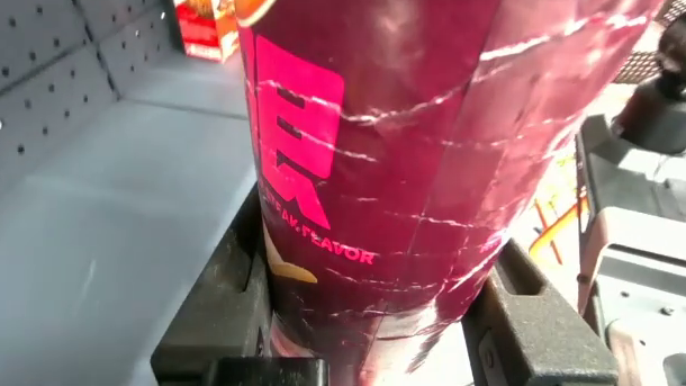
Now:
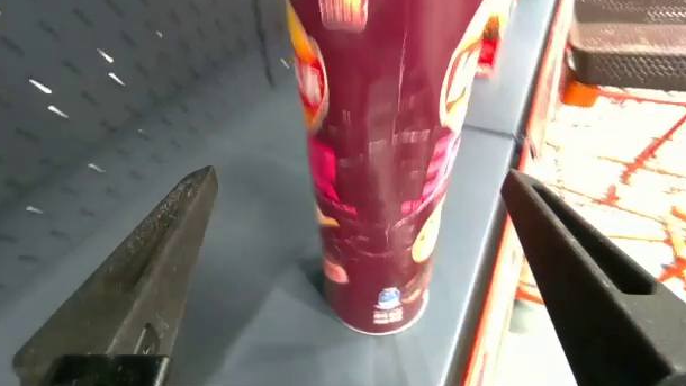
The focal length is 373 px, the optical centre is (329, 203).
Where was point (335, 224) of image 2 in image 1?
moved
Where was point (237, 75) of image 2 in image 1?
[55, 87]
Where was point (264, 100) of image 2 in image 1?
[104, 116]
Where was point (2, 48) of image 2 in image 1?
out of view
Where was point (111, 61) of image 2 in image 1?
out of view
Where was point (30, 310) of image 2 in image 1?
out of view
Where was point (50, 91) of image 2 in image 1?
out of view
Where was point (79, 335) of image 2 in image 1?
on the gripper
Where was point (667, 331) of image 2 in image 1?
on the gripper
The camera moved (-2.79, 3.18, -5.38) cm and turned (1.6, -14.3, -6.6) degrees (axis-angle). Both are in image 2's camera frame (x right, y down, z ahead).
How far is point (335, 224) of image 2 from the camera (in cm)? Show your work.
Match in image 1: it moved, so can't triangulate
Depth ≈ 16.2 cm
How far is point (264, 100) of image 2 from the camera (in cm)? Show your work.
Match in image 1: (104, 116)
Lens distortion: small
Without the rotation = (104, 116) rotated by (-1.6, 14.3, 6.6) degrees = (226, 118)
Disparity in x = 226 - 264 = -38 px
Pixels from centre = 226 - 329 = -103 px
Depth = (focal length * move right - pixels from centre * move ahead) / disparity = (373 * (-2.79) - (-103) * (-5.38)) / (-38) = (-1040.67 - 554.14) / (-38) = -1594.81 / (-38) = 42.0 cm
